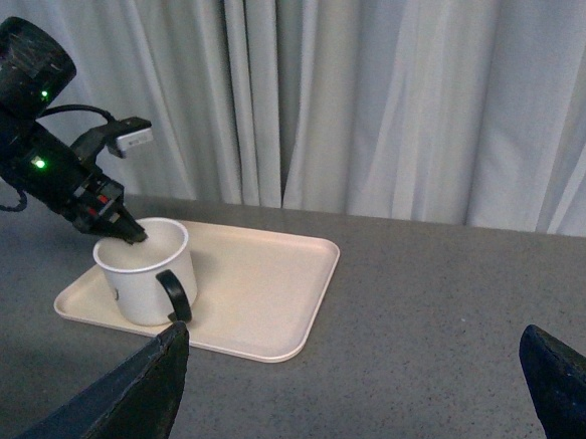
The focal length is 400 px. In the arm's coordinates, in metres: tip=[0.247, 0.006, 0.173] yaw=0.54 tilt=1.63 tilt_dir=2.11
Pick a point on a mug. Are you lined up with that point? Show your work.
Mug: pixel (141, 271)
Spot straight below the gripper: below the picture
Gap right in the picture ≈ -0.188 m
Gap up in the picture ≈ 0.256 m
Picture right, in the arm's axes = (cos(yaw), sin(yaw)) = (cos(0.54), sin(0.54)) = (0.858, 0.514)
Picture up, in the arm's axes = (-sin(yaw), cos(yaw)) = (-0.514, 0.858)
Move = gap right · picture right + gap up · picture up = -0.188 · (0.858, 0.514) + 0.256 · (-0.514, 0.858) = (-0.293, 0.123) m
Goal = tip + move = (0.247, 0.006) + (-0.293, 0.123) = (-0.046, 0.129) m
Distance to move = √((-0.293)² + 0.123²) = 0.318 m
Lined up (within 0.02 m)? 0.318 ≥ 0.02, so no
